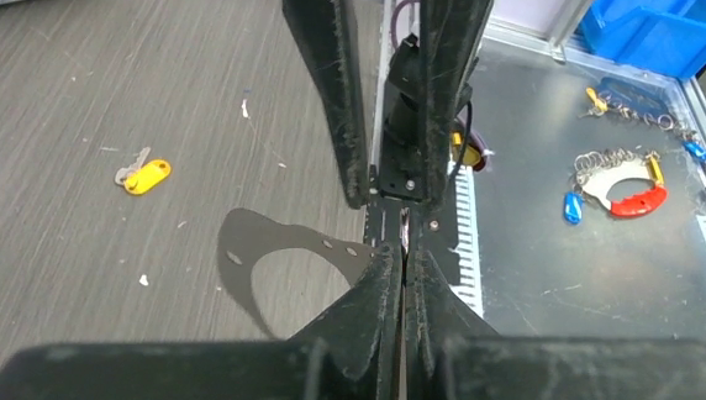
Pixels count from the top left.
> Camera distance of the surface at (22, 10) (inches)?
about 25.3 inches
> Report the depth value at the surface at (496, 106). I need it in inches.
about 28.9 inches
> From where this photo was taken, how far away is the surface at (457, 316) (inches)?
about 3.6 inches
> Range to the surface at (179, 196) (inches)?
about 21.4 inches
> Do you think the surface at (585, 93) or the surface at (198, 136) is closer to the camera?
the surface at (198, 136)
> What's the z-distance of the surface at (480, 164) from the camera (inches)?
about 26.0 inches
